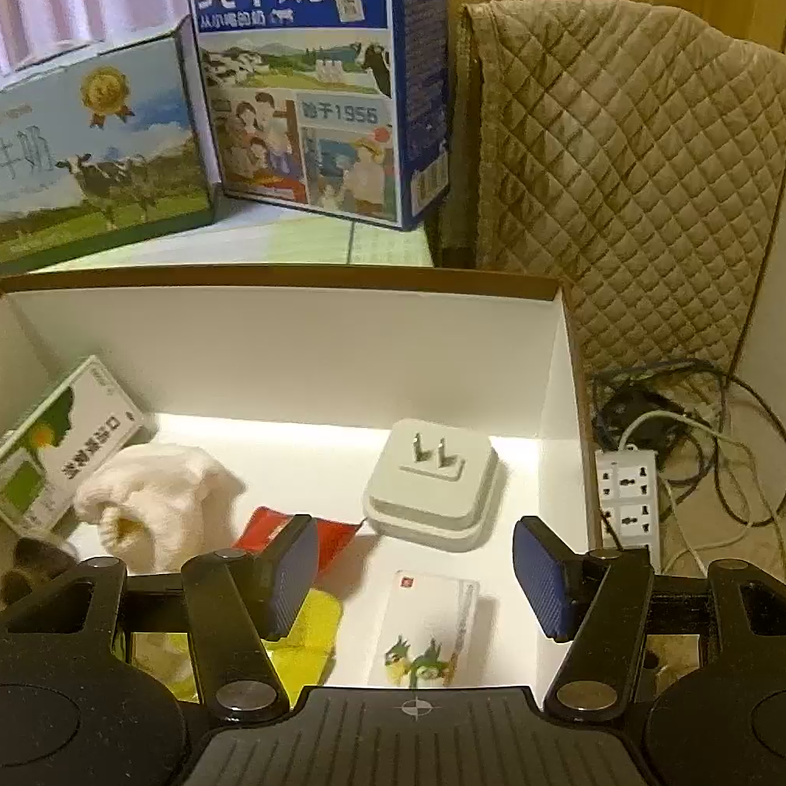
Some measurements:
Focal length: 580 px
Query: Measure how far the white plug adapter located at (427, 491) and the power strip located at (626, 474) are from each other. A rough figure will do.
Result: 39 cm.
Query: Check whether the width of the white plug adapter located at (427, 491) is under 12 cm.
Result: Yes.
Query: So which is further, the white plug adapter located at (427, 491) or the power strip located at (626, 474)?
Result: The power strip.
